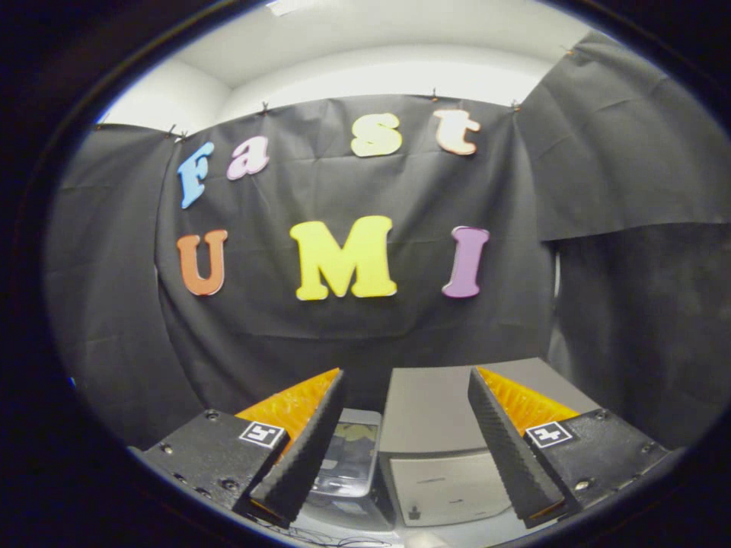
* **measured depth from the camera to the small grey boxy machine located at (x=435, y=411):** 32.9 centimeters
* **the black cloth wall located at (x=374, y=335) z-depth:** 85.9 centimeters
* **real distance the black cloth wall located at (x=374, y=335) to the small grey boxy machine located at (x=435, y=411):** 53.5 centimeters
